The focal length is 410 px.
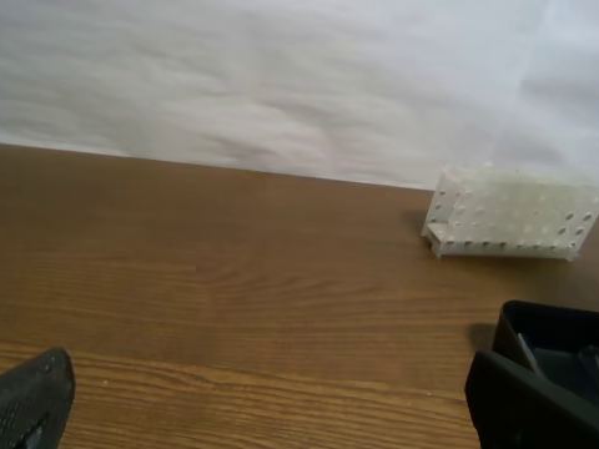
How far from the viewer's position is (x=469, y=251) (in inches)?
19.12

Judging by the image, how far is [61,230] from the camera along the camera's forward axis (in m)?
0.426

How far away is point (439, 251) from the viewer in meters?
0.481

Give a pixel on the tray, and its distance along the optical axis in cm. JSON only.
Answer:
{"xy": [575, 356], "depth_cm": 36.3}

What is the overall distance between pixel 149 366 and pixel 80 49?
1.529ft

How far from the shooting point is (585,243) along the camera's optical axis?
1.819 ft

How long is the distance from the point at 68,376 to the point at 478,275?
1.460 feet

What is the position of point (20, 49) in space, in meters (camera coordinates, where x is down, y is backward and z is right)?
(-0.246, -0.534, -0.391)

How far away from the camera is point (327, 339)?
342mm

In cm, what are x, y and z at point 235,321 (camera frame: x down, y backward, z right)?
(8.4, -34.6, -5.6)

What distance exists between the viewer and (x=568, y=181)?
46.3 centimetres

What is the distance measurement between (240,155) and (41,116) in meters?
0.307

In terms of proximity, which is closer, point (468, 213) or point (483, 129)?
point (468, 213)

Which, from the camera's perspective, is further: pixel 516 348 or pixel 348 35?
pixel 348 35

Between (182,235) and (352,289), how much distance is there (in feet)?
0.644

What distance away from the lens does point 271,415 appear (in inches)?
10.79

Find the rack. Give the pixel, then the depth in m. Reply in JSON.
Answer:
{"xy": [513, 215], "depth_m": 0.463}

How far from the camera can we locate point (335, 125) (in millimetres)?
596
